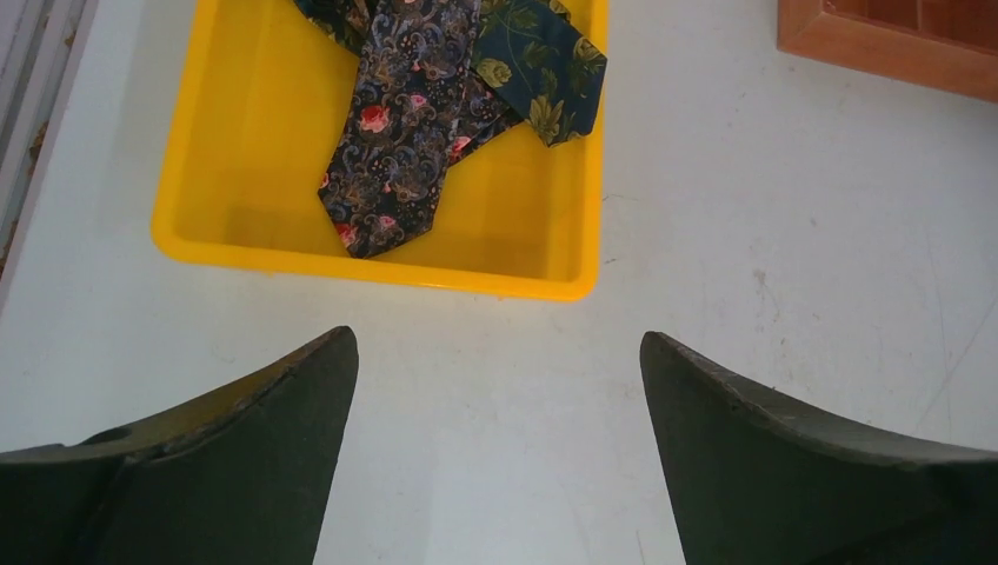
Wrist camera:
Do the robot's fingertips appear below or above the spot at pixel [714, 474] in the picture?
above
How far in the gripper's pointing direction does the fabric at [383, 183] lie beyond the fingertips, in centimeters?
18.8
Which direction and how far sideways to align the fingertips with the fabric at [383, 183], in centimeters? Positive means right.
-7.7
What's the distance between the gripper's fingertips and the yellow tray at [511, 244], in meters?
0.214
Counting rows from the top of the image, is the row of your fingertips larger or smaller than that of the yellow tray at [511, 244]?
larger
